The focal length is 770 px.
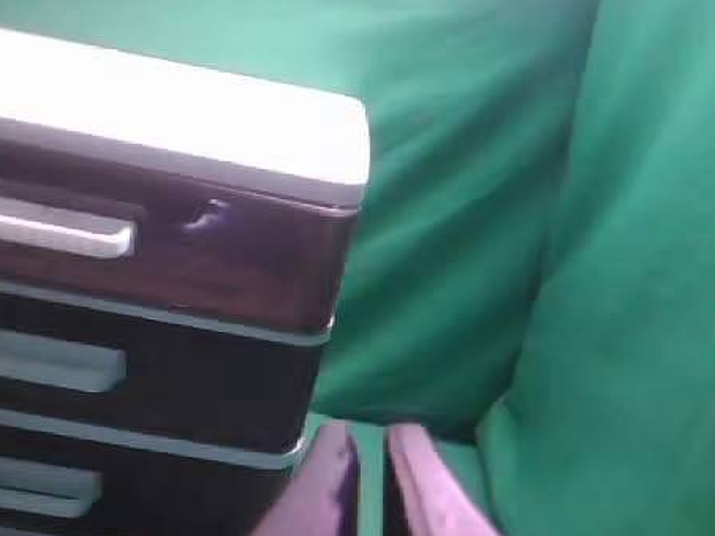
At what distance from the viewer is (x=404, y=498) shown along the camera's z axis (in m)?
0.09

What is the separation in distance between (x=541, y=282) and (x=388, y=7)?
0.851 ft

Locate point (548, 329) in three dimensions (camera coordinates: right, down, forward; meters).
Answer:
(0.153, 0.049, 0.621)

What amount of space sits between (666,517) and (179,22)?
0.47 meters

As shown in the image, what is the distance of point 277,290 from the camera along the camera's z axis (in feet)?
1.40

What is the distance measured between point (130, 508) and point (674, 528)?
311mm

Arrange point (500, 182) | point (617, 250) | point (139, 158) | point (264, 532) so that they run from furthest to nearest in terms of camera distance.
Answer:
point (500, 182) → point (617, 250) → point (139, 158) → point (264, 532)

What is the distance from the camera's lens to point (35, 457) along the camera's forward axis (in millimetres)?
467

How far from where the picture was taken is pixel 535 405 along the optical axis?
2.056 feet

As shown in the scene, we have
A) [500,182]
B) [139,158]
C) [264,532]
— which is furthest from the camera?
[500,182]

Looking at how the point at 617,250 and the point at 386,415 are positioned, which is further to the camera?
the point at 386,415

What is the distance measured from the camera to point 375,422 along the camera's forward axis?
71.9 centimetres

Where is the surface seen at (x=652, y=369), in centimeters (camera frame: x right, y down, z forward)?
(17.3, 5.9, 45.5)

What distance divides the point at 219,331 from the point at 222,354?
0.58 inches

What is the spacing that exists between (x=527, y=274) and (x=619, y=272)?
156 millimetres

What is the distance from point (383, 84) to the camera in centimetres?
60.6

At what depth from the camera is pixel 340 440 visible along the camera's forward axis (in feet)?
0.35

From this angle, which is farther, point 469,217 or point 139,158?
point 469,217

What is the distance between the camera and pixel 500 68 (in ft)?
1.97

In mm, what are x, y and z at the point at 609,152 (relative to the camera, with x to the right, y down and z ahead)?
(181, -83, 552)

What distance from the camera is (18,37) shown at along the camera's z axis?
568mm

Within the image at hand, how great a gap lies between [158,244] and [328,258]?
3.55 inches

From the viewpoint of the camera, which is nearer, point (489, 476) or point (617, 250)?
point (617, 250)
